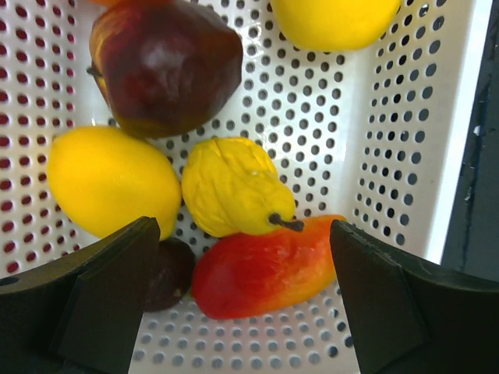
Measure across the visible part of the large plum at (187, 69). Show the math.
Real size ≈ 8.3 cm
Endpoints: (90, 69), (241, 69)
Apparent size = 241 - 90 = 151 px
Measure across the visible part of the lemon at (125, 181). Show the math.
Real size ≈ 7.2 cm
Endpoints: (48, 179), (179, 184)
Apparent size = sqrt((179 - 48)^2 + (184 - 179)^2) = 131 px
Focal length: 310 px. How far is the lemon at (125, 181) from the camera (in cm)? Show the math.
Depth = focal length * real size / apparent size = 310 * 7.2 / 131 = 17.0 cm
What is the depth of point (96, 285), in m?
0.088
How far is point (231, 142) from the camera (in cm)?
18.6
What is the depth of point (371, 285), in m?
0.101
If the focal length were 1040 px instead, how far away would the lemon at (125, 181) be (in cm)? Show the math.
Depth = focal length * real size / apparent size = 1040 * 7.2 / 131 = 57.2 cm
